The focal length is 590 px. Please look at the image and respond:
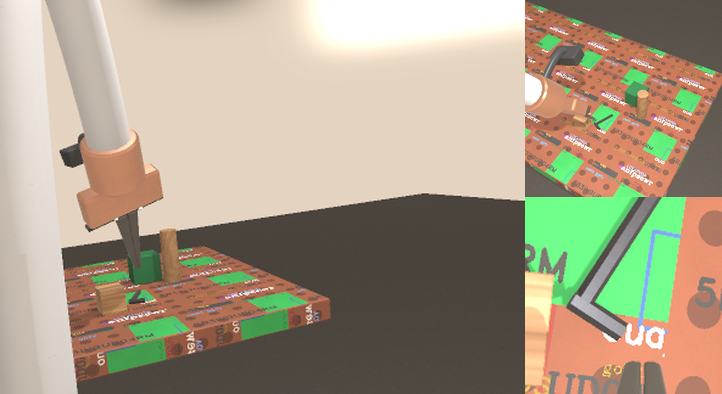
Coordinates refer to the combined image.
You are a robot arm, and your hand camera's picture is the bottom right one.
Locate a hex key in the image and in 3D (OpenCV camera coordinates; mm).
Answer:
(610, 263), at (-4, -11, 210)

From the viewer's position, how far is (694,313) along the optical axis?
0.736ft

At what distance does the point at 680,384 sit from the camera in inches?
8.74

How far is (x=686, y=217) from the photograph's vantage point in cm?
22.5

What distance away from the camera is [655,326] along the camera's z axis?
0.722 feet
